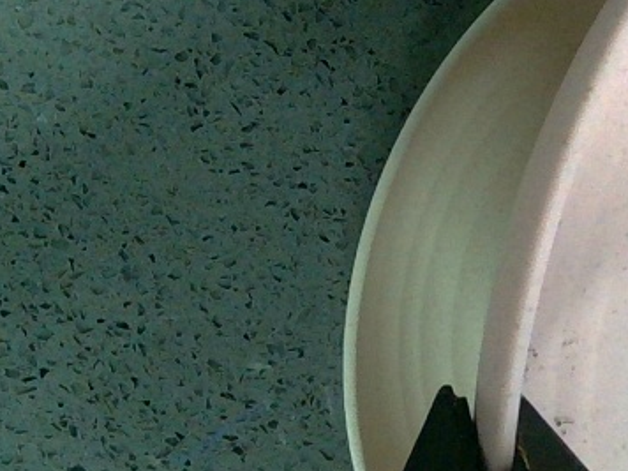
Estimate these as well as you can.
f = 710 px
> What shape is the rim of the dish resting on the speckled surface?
Curved, apparently round
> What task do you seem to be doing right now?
I seem to be moving one piece of dishware over another, perhaps to stack them.
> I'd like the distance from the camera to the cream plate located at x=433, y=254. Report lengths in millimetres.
approximately 156 mm
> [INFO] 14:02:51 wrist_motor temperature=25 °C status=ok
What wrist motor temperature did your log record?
25 °C
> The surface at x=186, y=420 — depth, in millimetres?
approximately 177 mm
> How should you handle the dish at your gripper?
Hold its rim firmly but gently
